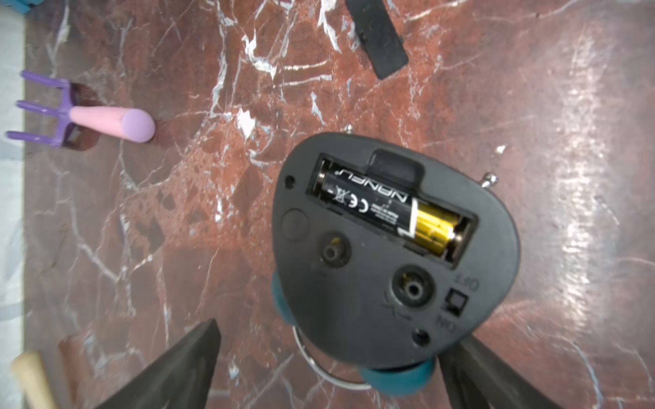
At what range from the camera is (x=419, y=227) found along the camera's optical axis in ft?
0.237

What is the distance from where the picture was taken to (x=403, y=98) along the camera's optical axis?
0.128 meters

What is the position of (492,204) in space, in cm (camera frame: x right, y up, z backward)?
(4.7, 0.0, -6.5)

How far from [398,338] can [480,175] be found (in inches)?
3.41

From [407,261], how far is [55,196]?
40.0 cm

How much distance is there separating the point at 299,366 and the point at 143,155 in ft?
0.708

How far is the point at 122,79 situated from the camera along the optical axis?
0.733ft

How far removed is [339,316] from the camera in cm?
8.0

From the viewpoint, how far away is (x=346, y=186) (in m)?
0.081

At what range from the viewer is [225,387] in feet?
0.574

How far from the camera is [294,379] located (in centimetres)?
15.3

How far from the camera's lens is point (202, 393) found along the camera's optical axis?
0.085m

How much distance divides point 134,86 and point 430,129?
263 millimetres

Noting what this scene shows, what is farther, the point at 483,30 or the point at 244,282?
the point at 244,282

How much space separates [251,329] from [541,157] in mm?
195

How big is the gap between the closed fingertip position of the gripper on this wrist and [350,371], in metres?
0.064

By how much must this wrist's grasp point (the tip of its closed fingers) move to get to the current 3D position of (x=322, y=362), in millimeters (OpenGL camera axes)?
(-3, -44, -50)

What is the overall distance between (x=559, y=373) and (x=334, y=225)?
123mm

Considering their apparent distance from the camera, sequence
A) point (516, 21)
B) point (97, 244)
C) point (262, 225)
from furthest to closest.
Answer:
point (97, 244)
point (262, 225)
point (516, 21)

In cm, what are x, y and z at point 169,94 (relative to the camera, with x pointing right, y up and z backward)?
(-13.6, 8.8, -19.9)

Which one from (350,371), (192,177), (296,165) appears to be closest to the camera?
(296,165)

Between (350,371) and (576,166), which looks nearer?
(576,166)

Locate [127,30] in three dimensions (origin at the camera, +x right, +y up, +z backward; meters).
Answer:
(-0.191, 0.156, -0.221)

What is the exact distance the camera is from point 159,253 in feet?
0.666

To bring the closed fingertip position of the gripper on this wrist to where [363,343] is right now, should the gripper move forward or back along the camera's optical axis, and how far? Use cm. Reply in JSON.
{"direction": "back", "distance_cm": 1.9}

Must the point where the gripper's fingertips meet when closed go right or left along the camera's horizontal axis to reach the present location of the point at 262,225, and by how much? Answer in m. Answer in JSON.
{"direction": "left", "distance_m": 0.045}
